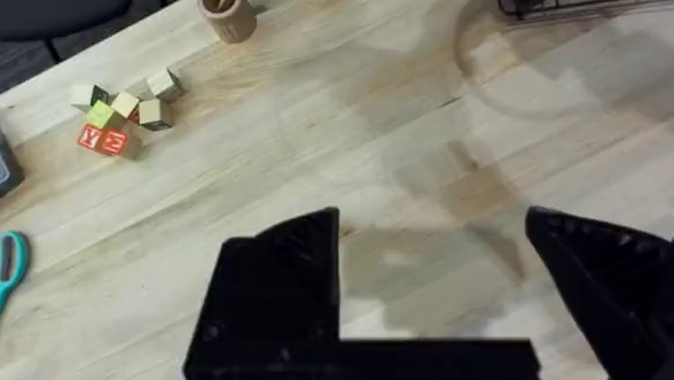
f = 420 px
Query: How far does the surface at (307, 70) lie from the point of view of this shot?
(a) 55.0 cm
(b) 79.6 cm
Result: (a) 55.0 cm
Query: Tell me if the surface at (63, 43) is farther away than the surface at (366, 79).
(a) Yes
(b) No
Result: (a) Yes
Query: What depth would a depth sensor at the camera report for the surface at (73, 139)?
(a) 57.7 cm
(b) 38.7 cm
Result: (a) 57.7 cm
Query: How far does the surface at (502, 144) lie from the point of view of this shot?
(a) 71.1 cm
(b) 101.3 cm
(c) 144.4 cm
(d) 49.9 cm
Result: (d) 49.9 cm
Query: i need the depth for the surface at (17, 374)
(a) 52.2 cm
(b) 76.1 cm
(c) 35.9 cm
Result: (a) 52.2 cm
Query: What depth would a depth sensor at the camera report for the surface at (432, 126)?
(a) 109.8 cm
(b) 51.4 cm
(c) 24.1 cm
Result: (b) 51.4 cm
